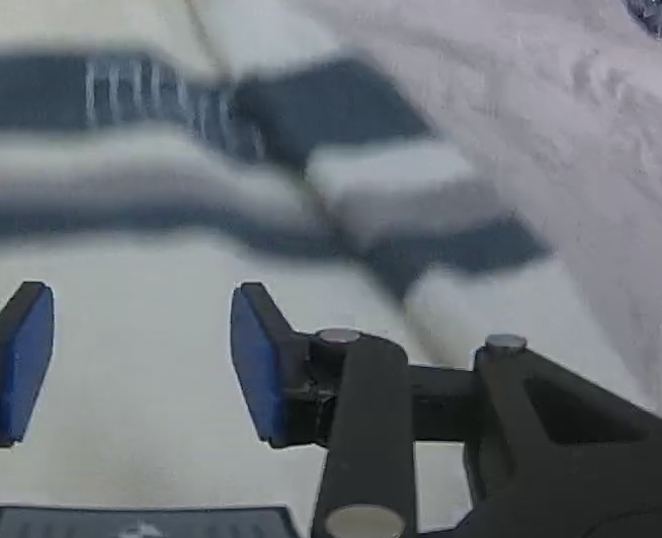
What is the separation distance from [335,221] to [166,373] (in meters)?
0.139

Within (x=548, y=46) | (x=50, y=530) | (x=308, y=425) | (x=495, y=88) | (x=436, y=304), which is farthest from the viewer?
(x=548, y=46)

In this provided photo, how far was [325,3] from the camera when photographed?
0.672 metres

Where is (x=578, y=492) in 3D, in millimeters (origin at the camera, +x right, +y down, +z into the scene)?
(26, 23, 72)

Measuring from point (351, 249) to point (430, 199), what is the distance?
65 mm

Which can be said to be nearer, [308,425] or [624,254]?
[308,425]

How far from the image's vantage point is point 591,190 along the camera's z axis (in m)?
0.602

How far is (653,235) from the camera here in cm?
59.6

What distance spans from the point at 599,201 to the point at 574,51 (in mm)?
330

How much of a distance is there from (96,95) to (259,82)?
102 millimetres

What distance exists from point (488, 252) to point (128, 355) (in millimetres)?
215

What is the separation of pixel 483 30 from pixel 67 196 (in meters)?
0.577

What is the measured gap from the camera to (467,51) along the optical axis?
2.347 ft

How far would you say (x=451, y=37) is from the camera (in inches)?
28.60

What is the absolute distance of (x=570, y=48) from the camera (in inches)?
33.67

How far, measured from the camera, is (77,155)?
0.359m

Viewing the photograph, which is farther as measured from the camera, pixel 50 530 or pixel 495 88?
pixel 495 88

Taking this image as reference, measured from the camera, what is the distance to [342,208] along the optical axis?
395 millimetres

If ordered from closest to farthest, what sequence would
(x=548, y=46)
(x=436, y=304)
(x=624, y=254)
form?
1. (x=436, y=304)
2. (x=624, y=254)
3. (x=548, y=46)

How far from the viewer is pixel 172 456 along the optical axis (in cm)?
26.9

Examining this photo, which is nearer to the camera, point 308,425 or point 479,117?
point 308,425

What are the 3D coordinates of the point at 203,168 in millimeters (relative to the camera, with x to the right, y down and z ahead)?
(-65, -52, 385)

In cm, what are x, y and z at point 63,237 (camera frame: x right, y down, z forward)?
(-11.5, -1.2, 31.5)
